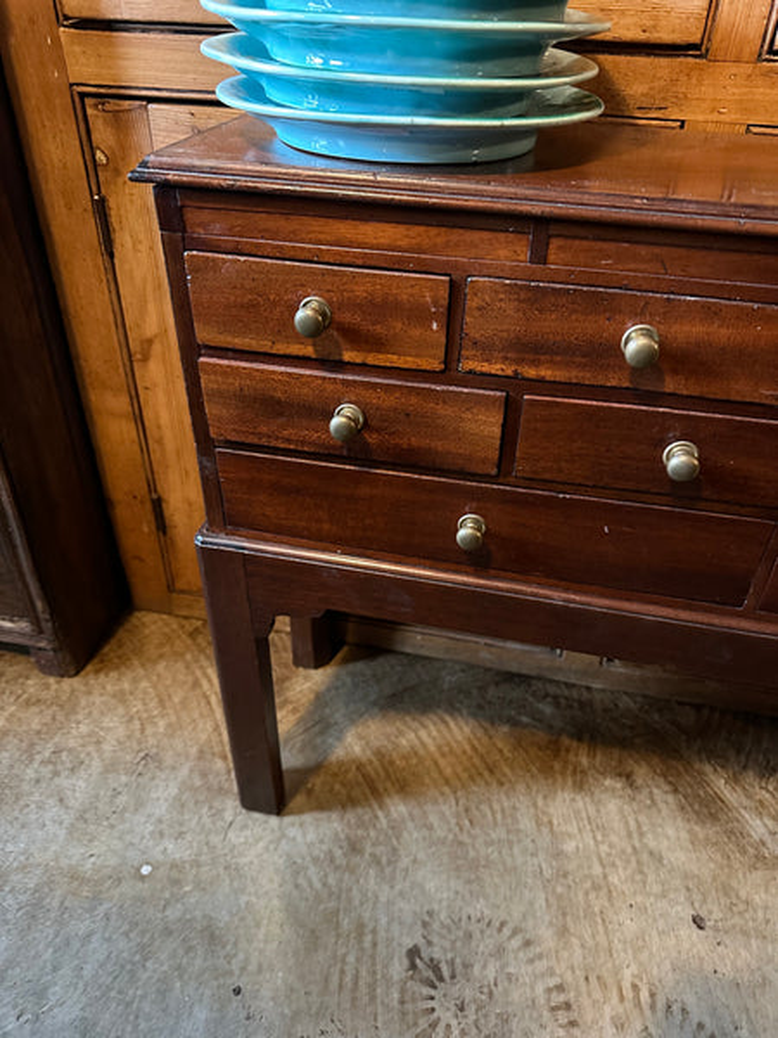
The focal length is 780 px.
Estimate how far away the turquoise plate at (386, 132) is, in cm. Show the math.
Endpoints: (220, 101), (602, 113)
Real size ~ 35.5 cm
Size in pixels = sqrt((602 - 220)**2 + (113 - 101)**2) = 382 px
Distance = focal length * real size / size in pixels = 780 * 35.5 / 382 = 72.5 cm
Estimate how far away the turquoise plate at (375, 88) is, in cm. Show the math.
Endpoints: (200, 50), (597, 73)
Real size ~ 35.6 cm
Size in pixels = sqrt((597 - 200)**2 + (73 - 50)**2) = 398 px
Distance = focal length * real size / size in pixels = 780 * 35.6 / 398 = 69.8 cm
